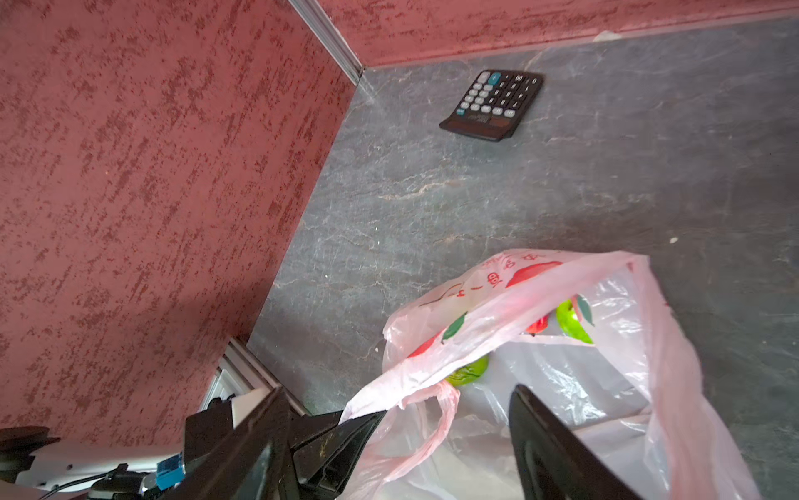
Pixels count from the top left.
- Left/right offset of the plastic bag near [639, 436] with respect to the end effector?
A: right by 10.0 in
B: left by 10.0 in
- A: right by 10.0 in
- How far forward until the jaws are level with the plastic bag near [639, 436]?
A: 9.4 in
B: 2.0 in
C: 4.4 in
D: 20.4 in
- C: 4.4 in
